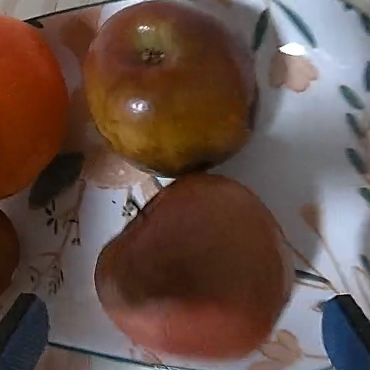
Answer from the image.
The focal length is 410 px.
Input: i wonder if the yellow-red apple @ (x=170, y=85) is wider than 10 cm
Output: no
